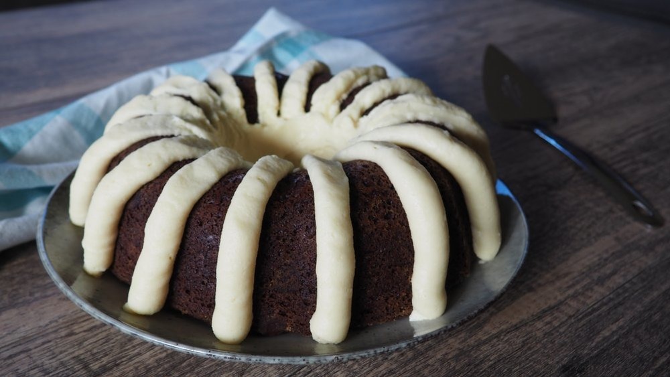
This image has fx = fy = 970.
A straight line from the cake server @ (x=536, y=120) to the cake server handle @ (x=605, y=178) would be 11.3 cm long.
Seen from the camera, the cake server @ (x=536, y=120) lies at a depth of 77.5 cm.
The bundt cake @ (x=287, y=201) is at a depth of 51.5 cm.
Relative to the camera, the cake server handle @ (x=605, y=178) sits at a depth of 67.6 cm.
